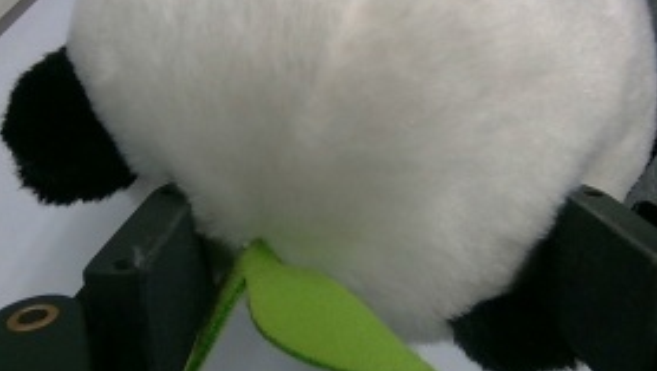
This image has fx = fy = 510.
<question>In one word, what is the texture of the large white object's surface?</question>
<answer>Fuzzy</answer>
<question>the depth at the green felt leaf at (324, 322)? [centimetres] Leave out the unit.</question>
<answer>6.6</answer>
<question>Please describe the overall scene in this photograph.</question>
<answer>A large, rounded plush toy with black and white fur, resembling a panda, fills much of the view above a pale surface. Bright green, leaf-shaped pieces of material extend from beneath it towards the bottom of the image. Dark gripper fingers are visible on the left and right sides of the toy.</answer>
